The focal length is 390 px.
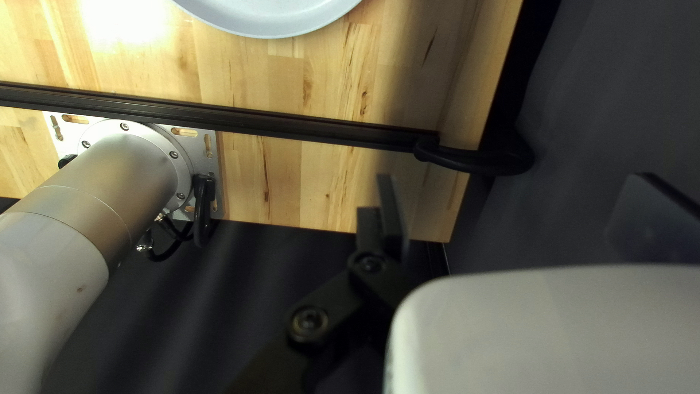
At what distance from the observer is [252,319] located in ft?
1.879

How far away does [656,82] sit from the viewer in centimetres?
30.6

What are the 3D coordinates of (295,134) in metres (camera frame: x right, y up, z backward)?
(-0.053, 0.062, -0.398)

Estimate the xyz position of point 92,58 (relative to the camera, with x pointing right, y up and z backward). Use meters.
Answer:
(-0.254, 0.136, -0.386)

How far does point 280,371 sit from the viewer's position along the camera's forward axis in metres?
0.085

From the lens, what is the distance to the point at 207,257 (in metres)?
0.649

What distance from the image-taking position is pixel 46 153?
0.452 m

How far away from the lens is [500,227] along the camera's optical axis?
53.2 centimetres

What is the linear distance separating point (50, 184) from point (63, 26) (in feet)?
0.524

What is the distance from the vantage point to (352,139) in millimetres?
400

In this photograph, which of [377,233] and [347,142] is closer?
[377,233]

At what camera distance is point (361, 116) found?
1.326ft

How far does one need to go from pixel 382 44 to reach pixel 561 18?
227mm

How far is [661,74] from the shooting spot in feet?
0.992

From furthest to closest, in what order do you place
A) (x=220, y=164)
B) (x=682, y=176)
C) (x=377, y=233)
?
(x=220, y=164), (x=682, y=176), (x=377, y=233)

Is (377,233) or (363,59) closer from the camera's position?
(377,233)

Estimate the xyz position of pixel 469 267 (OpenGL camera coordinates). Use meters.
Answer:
(0.195, -0.117, -0.618)

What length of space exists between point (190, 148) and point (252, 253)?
273 millimetres

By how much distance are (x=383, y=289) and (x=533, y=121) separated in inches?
17.78

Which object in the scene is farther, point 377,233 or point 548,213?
point 548,213

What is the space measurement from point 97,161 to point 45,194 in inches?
2.25

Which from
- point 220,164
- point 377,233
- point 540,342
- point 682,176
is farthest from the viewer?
point 220,164

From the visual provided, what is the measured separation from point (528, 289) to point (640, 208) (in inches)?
3.48
